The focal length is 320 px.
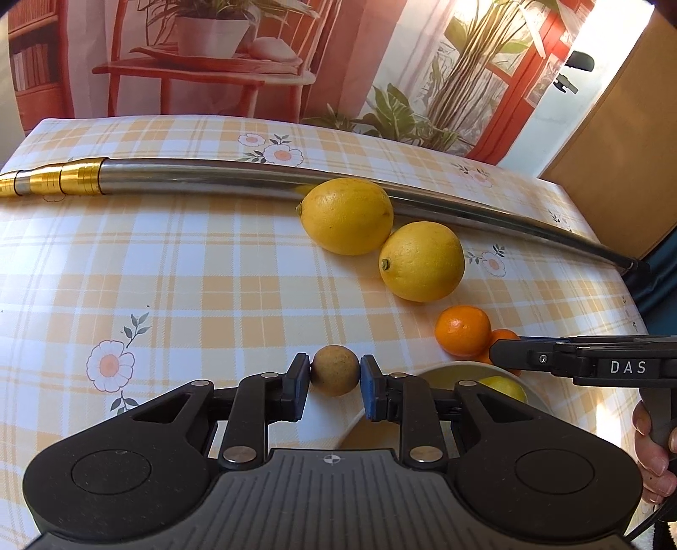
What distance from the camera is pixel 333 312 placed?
204 millimetres

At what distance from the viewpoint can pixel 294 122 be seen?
23.67 inches

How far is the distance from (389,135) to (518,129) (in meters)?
0.33

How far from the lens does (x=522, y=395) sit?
5.93 inches

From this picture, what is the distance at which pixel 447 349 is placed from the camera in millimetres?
198

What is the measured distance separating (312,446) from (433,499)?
0.12m

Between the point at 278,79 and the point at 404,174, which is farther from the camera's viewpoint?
the point at 278,79

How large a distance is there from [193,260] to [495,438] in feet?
0.63

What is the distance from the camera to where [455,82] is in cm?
52.3

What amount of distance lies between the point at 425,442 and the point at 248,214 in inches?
8.08

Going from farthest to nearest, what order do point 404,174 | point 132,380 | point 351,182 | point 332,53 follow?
point 332,53 > point 404,174 > point 351,182 > point 132,380

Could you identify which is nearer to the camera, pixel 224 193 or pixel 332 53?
pixel 224 193

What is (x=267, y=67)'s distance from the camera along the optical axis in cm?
48.8

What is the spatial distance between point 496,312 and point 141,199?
30.7cm

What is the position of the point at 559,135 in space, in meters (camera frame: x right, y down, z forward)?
(0.830, -0.551, 0.835)

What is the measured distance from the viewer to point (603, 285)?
0.35m

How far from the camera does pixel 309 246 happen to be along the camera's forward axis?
8.98 inches

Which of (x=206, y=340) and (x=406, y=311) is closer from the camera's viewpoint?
(x=206, y=340)

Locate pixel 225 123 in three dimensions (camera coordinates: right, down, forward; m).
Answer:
(-0.115, -0.175, 0.295)

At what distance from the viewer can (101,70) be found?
1.296 feet

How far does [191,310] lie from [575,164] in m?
0.73

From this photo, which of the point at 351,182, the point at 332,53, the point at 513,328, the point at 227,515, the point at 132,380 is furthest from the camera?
the point at 332,53

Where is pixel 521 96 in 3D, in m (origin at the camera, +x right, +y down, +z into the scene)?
(0.431, -0.434, 0.530)
